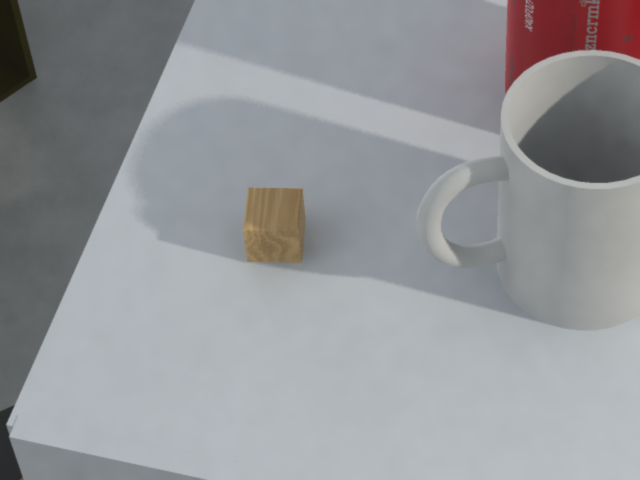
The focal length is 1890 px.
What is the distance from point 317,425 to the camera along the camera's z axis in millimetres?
770

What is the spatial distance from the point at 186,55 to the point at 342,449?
0.23 meters

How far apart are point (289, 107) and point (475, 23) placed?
102 millimetres

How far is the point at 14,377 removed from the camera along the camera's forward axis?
2.27 m

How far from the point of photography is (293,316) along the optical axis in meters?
0.80

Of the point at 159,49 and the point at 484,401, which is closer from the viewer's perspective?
the point at 484,401

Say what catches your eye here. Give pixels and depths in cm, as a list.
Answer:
- block [274,225]: 80.5 cm

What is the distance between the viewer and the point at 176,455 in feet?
2.51

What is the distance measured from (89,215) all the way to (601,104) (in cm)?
169.1

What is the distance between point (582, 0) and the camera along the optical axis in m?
0.78

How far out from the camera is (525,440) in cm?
76.0

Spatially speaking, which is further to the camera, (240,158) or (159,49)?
(159,49)

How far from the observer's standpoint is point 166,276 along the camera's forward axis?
2.695ft

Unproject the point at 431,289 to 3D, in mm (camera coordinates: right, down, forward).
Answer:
(48, 21, 809)

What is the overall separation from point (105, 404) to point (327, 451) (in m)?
0.10

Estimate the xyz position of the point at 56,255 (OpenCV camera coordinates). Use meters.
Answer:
(-0.333, 0.020, 2.386)

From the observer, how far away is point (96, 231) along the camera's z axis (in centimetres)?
83.9

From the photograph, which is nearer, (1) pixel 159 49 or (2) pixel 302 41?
(2) pixel 302 41
